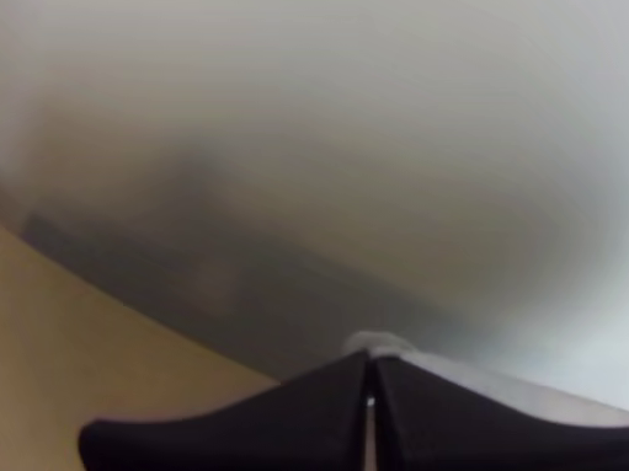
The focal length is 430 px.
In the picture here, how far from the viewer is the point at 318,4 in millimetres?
314

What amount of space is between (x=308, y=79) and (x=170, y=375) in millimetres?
269

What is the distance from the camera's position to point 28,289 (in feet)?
1.013

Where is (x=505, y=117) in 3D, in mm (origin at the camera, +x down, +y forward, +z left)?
(-99, 314, -154)

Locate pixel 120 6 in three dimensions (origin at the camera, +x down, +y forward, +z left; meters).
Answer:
(-0.217, 0.333, 0.192)

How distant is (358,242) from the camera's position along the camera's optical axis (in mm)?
383

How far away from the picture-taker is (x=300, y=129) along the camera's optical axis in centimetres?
35.8

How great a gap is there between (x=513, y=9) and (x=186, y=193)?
336mm

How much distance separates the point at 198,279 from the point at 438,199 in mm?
252

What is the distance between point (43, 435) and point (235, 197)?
0.264m

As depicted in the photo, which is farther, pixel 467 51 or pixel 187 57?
pixel 187 57

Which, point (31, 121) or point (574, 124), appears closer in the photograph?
point (574, 124)

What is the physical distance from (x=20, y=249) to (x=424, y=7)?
0.414m

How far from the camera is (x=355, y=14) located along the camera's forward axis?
1.025ft

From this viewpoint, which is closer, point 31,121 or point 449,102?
point 449,102

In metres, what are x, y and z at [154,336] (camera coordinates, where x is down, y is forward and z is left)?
(0.085, 0.344, 0.141)

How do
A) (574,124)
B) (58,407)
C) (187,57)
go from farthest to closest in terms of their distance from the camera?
(187,57) → (574,124) → (58,407)

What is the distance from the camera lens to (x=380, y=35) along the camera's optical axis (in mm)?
315

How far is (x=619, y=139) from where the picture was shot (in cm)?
29.2

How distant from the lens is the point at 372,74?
0.327m

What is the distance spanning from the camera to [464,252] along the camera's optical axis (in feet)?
1.198

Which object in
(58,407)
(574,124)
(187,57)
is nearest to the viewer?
(58,407)

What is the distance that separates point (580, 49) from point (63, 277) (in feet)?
1.606
